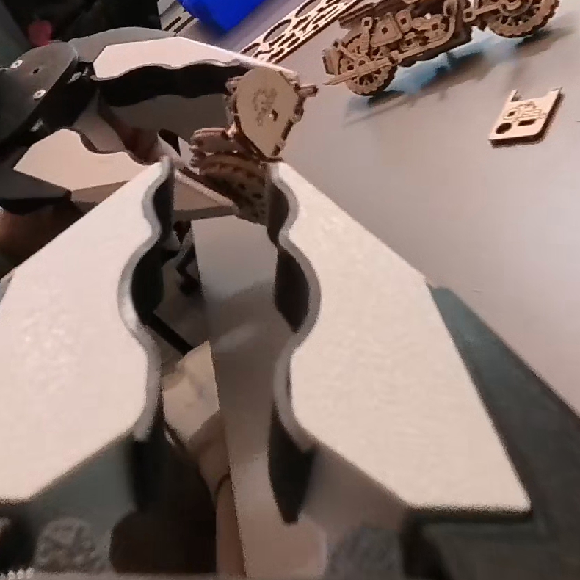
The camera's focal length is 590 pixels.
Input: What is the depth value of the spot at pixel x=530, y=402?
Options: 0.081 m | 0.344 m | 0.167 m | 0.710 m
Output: 0.081 m
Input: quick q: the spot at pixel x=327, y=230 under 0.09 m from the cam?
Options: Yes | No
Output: No
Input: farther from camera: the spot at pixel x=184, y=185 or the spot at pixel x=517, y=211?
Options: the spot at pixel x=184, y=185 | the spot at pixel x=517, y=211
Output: the spot at pixel x=517, y=211
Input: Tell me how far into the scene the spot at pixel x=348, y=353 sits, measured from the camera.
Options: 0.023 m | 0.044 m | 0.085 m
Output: 0.085 m
